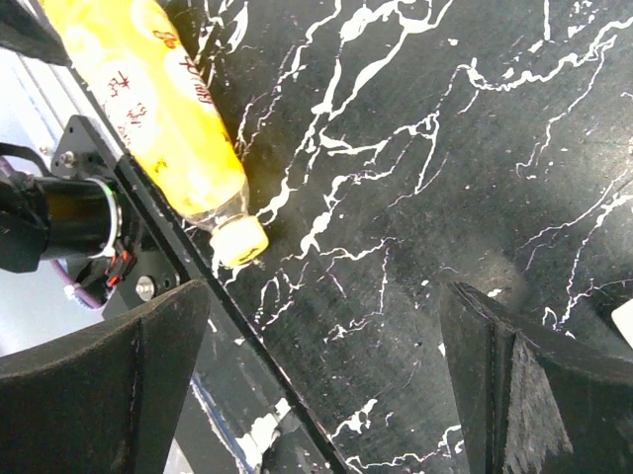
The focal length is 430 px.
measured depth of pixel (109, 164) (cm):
37
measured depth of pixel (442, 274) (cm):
21
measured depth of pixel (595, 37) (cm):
17
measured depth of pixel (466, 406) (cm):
12
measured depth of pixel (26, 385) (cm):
7
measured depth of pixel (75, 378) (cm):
8
